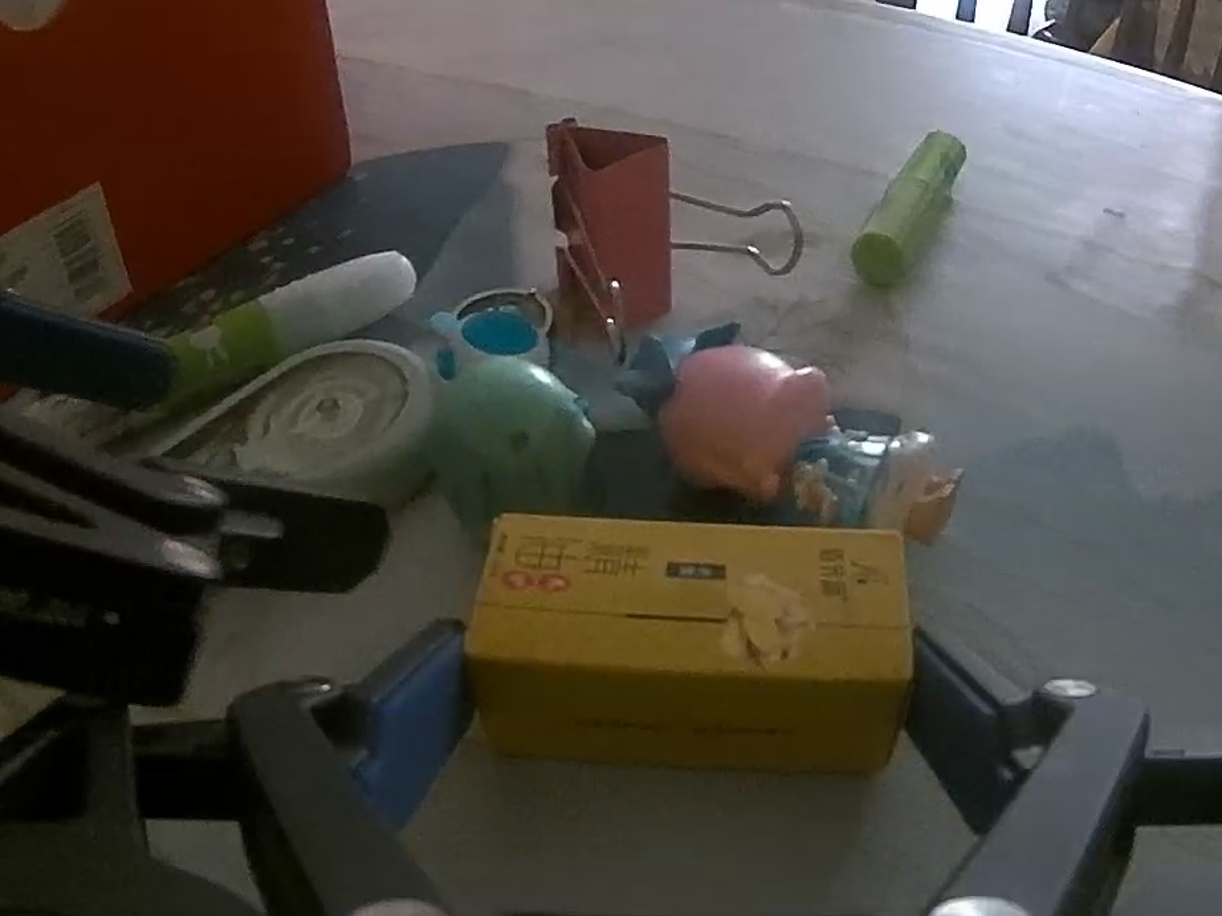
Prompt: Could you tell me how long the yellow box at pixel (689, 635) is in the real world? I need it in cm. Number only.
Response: 6

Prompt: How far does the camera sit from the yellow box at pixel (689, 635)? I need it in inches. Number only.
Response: 5

